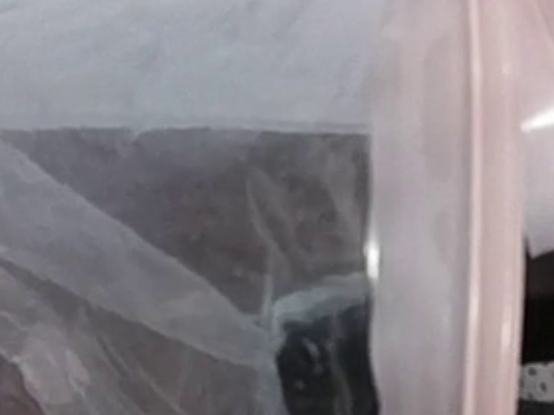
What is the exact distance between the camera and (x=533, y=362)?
0.080 m

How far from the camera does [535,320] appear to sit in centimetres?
8.0

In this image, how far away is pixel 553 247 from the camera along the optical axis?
0.084m

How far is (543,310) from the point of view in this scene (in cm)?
7.9
